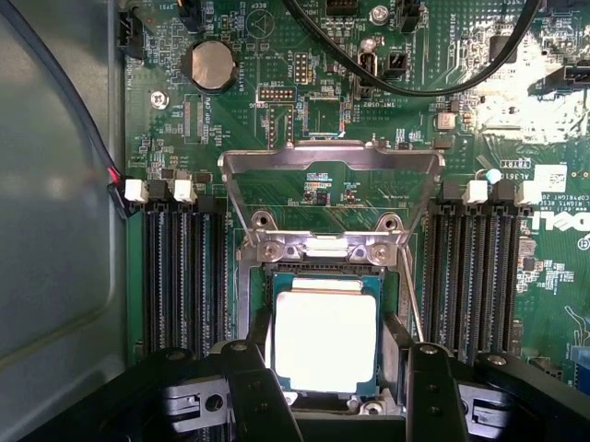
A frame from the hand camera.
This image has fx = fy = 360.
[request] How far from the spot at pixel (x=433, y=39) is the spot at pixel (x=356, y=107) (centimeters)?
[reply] 4.3
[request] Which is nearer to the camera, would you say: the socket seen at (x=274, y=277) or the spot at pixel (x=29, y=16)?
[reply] spot at pixel (x=29, y=16)
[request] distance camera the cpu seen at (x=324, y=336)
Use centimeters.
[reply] 14.9
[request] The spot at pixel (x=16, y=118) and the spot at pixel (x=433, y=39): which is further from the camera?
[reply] spot at pixel (x=433, y=39)
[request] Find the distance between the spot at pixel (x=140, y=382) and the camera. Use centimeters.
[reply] 9.1
